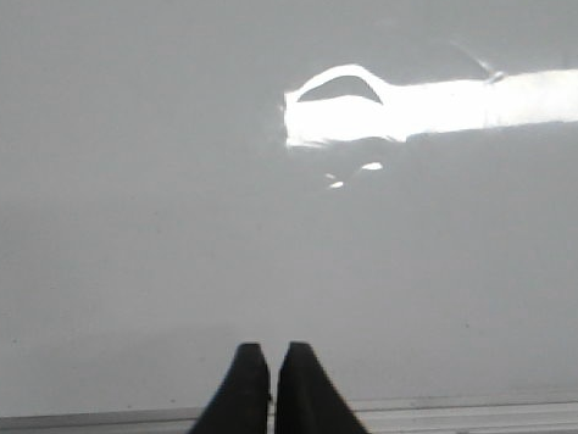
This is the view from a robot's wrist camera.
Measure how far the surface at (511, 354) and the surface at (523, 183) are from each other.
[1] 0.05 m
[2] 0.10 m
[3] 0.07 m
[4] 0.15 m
[1] 0.05 m
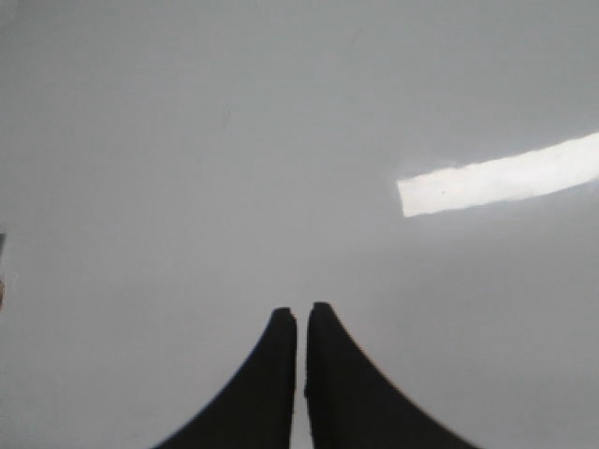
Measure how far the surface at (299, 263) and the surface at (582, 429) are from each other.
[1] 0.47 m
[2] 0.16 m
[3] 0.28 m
[2] 0.16 m
